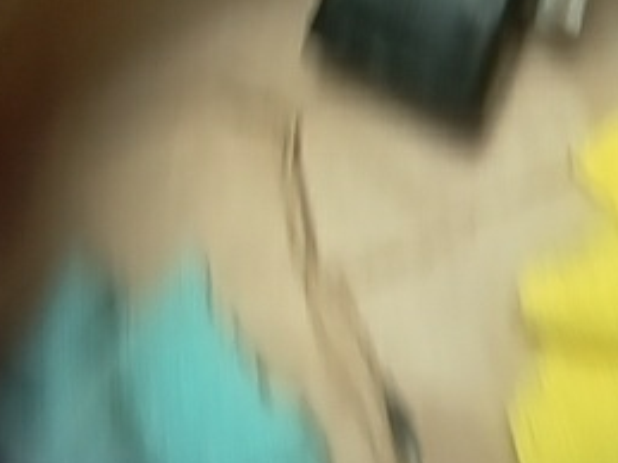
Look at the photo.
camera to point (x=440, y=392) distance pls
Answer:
approx. 18.5 cm
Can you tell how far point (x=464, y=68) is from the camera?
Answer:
approx. 17.5 cm
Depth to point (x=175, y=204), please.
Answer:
approx. 20.6 cm
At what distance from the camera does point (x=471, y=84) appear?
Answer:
approx. 17.5 cm
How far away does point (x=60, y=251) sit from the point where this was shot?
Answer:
approx. 20.7 cm
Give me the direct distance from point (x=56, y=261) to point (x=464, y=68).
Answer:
approx. 11.1 cm
